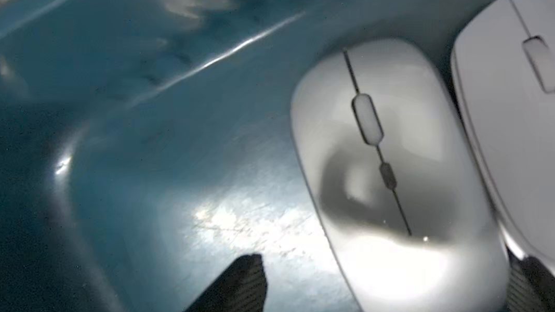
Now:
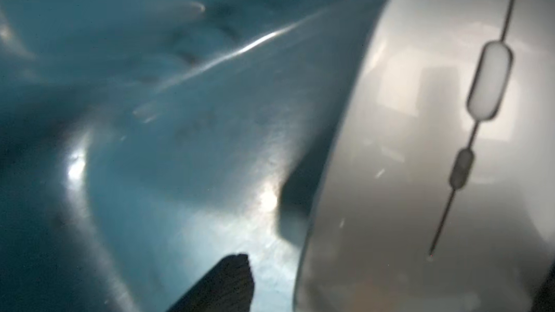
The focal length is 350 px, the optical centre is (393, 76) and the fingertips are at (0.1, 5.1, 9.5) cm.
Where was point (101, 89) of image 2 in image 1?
[84, 106]
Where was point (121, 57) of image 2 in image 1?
[102, 83]
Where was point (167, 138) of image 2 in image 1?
[137, 144]
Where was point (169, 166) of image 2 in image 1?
[138, 166]
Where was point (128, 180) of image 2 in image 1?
[104, 180]
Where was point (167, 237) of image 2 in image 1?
[137, 226]
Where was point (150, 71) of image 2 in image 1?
[123, 91]
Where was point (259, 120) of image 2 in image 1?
[208, 125]
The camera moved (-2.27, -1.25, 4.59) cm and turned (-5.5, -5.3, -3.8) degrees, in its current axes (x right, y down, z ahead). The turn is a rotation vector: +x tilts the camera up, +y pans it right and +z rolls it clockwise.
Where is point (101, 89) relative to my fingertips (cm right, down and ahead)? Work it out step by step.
Match in image 1: (84, 106)
Lens distortion: small
Without the rotation = (84, 106) rotated by (5.5, 5.3, 3.8) degrees = (137, 53)
Parallax in x = 137 − 101 = 36 px
Pixels from centre = 137 − 393 = -256 px
Depth = (focal length × move right − pixels from centre × move ahead) ÷ parallax = (350 × (-2.27) − (-256) × 4.59) ÷ 36 = (-794.5 − (-1175.04)) ÷ 36 = 380.54 ÷ 36 = 10.6 cm
Right of the camera = (x − centre x) × depth ÷ focal length = (101 − 393) × 10.6 ÷ 350 = -8.8 cm
Down from the camera = (y − centre y) × depth ÷ focal length = (89 − 76) × 10.6 ÷ 350 = 0.4 cm
From the fingertips = (right, down, depth) − fingertips = (-8.8, 0.4, 10.6) − (0.1, 5.1, 9.5) = (-8.9, -4.7, 1.1) cm
Would closing now pinch that exact spot? no
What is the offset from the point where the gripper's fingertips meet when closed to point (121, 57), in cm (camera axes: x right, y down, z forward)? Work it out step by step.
Match in image 1: (102, 83)
Lens distortion: small
Without the rotation = (102, 83) rotated by (5.5, 5.3, 3.8) degrees = (153, 33)
Parallax in x = 153 − 121 = 32 px
Pixels from centre = 153 − 393 = -240 px
Depth = (focal length × move right − pixels from centre × move ahead) ÷ parallax = (350 × (-2.27) − (-240) × 4.59) ÷ 32 = (-794.5 − (-1101.6)) ÷ 32 = 307.1 ÷ 32 = 9.6 cm
Right of the camera = (x − centre x) × depth ÷ focal length = (121 − 393) × 9.6 ÷ 350 = -7.5 cm
Down from the camera = (y − centre y) × depth ÷ focal length = (57 − 76) × 9.6 ÷ 350 = -0.5 cm
From the fingertips = (right, down, depth) − fingertips = (-7.5, -0.5, 9.6) − (0.1, 5.1, 9.5) = (-7.6, -5.6, 0.1) cm
Would closing now pinch that exact spot? no
